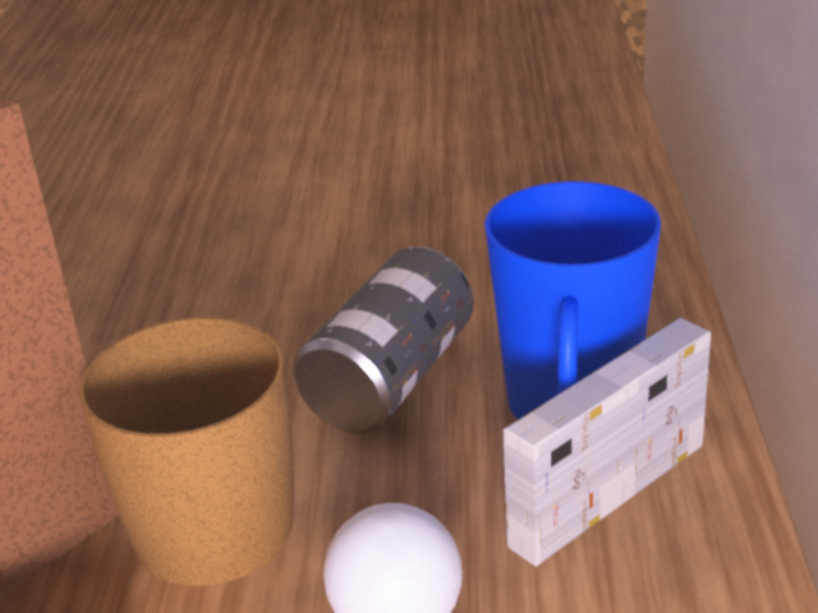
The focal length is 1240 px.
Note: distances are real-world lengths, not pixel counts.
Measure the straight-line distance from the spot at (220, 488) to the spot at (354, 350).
13.4 centimeters
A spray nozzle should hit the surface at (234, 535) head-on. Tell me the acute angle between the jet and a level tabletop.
6°
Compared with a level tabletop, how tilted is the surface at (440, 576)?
64°
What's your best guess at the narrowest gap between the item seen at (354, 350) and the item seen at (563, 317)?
3.8 centimeters
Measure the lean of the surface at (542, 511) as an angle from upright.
0°
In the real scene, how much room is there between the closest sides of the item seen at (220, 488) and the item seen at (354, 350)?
4.9 centimeters
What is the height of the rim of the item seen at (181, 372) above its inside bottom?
10.0 centimeters
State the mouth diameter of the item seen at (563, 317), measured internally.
9.2 centimeters
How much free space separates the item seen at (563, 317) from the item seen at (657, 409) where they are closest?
0.6 centimeters
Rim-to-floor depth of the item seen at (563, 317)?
11.9 centimeters
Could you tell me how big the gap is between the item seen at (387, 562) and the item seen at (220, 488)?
4.5 centimeters
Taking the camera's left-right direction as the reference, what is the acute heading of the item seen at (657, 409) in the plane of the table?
41°
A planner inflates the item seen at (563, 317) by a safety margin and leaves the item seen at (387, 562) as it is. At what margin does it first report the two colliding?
9.8 centimeters
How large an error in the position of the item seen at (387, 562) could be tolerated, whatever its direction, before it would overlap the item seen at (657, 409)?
4.2 centimeters
